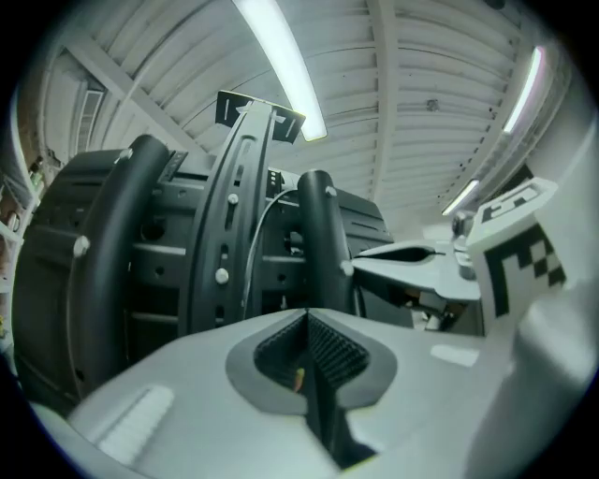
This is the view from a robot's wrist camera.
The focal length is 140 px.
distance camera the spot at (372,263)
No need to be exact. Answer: 132 millimetres
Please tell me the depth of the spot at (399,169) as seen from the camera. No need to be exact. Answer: 1703 millimetres
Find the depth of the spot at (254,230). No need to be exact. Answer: 151 millimetres
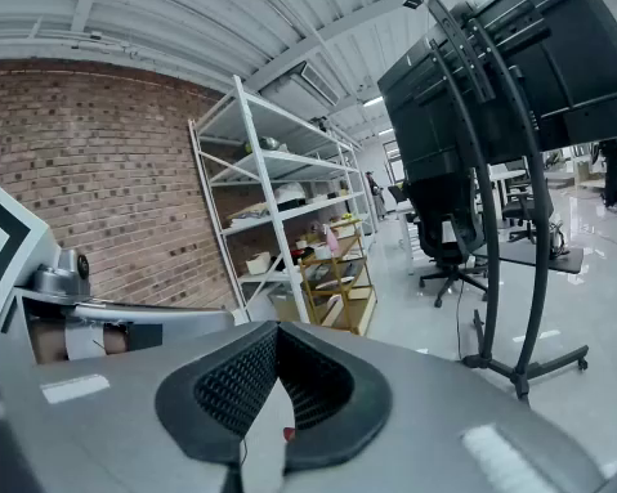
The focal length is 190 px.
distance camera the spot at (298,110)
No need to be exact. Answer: 2530 millimetres
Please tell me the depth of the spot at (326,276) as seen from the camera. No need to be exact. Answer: 1527 millimetres
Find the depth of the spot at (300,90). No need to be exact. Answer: 2054 millimetres
